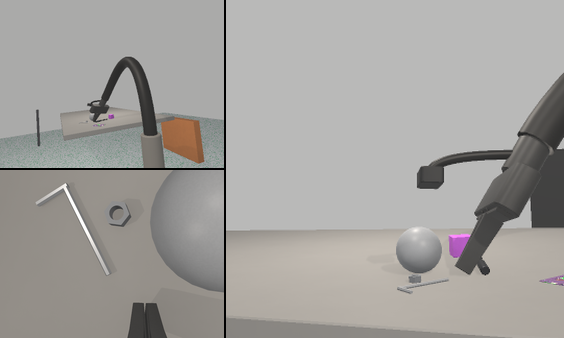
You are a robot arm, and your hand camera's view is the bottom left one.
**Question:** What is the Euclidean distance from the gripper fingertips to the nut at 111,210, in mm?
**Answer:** 74 millimetres

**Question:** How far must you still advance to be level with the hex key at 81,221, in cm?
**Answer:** 4.5 centimetres

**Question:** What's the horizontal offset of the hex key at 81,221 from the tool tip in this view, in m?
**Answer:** Left: 0.045 metres

